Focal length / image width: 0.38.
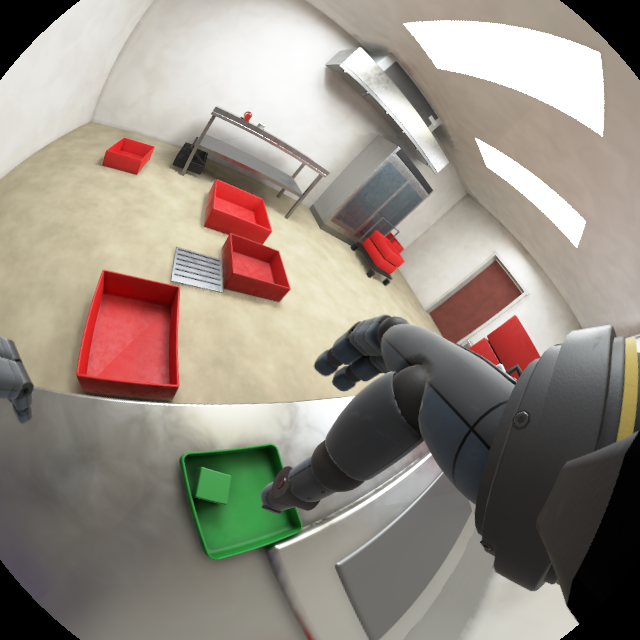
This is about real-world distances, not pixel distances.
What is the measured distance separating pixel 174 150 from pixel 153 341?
3109 mm

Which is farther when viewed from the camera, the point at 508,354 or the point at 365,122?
the point at 365,122

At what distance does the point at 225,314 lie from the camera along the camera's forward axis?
156.3 cm

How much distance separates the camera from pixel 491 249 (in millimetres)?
4454

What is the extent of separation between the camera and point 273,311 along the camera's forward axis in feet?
6.285

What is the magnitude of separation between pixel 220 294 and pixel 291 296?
0.730 metres

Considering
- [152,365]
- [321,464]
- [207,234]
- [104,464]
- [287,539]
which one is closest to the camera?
[321,464]

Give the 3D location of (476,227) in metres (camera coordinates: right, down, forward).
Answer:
(3.846, -2.273, 4.754)

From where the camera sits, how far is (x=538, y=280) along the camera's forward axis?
140.92 inches

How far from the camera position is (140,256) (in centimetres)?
129.7

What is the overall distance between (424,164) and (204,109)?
428.5 centimetres

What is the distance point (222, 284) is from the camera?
5.516 ft

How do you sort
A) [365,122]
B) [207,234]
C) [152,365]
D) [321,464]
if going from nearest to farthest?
[321,464] < [152,365] < [207,234] < [365,122]

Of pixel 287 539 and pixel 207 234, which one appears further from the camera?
pixel 207 234

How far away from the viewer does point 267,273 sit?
2150 millimetres

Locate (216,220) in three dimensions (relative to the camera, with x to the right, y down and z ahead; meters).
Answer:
(-0.942, -0.906, 1.928)

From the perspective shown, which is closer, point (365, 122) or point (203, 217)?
point (203, 217)

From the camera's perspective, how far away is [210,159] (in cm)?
293.5

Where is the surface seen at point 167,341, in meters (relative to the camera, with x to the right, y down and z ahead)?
(-0.845, 0.119, 1.148)

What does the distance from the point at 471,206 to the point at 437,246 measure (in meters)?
1.483

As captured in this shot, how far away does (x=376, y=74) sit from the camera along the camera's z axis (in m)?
1.926

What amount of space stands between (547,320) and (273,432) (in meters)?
5.619

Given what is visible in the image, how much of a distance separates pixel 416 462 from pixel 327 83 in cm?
434.1
